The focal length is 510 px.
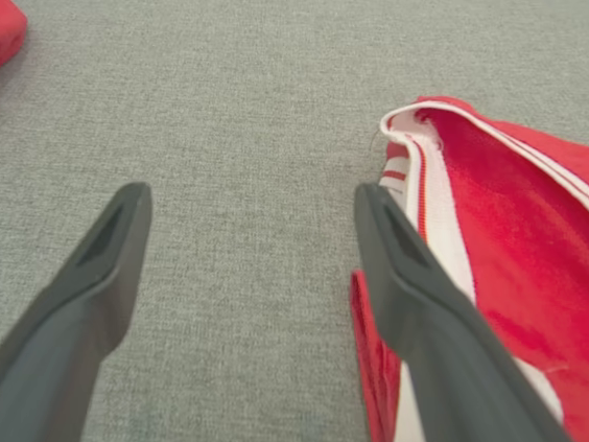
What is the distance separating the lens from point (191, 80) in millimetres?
255

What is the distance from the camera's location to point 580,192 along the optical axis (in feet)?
0.56

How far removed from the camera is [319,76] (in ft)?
0.88

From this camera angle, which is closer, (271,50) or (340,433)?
(340,433)

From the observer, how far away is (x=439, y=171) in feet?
0.61

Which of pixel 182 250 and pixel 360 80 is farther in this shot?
pixel 360 80

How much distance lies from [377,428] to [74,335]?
0.352 feet

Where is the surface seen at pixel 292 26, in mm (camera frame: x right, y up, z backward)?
(-1, 120, -307)

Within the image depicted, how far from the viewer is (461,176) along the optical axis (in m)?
0.19

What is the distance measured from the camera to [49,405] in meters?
0.06

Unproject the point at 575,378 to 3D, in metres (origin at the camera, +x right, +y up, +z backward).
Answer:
(0.067, -0.037, -0.132)

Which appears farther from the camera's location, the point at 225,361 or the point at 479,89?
the point at 479,89

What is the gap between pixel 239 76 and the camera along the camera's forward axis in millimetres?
262

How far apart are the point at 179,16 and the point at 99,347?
0.28 m

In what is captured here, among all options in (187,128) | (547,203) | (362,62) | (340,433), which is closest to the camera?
(340,433)

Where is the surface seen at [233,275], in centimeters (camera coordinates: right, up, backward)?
(-2.2, -1.9, -18.3)

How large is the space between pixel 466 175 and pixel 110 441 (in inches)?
5.81

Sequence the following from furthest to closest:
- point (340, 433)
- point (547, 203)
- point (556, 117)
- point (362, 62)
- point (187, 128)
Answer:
point (362, 62) > point (556, 117) > point (187, 128) > point (547, 203) > point (340, 433)

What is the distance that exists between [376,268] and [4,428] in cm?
6.0

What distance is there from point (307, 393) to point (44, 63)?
217 millimetres

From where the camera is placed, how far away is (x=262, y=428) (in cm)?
15.5

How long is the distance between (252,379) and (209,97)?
5.57 inches

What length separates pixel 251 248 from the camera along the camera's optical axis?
0.627ft
